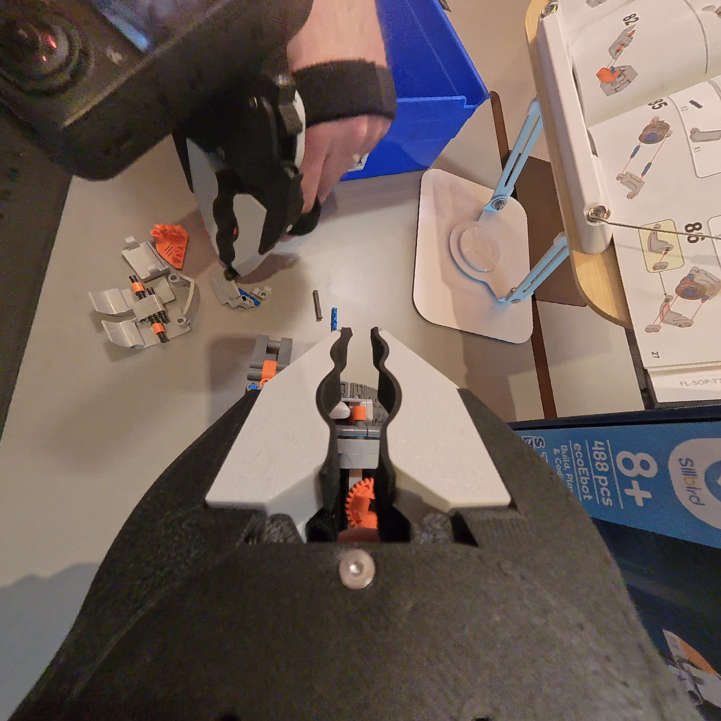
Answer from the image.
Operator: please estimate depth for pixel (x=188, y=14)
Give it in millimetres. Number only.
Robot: 93
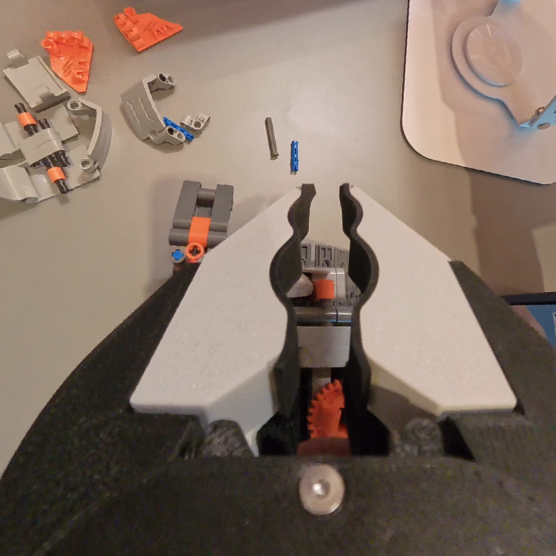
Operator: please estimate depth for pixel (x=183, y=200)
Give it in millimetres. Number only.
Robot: 184
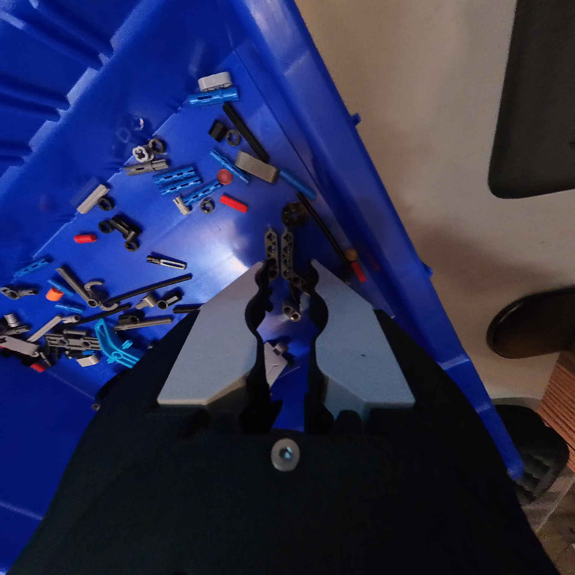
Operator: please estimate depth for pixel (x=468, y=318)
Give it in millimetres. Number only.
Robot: 189
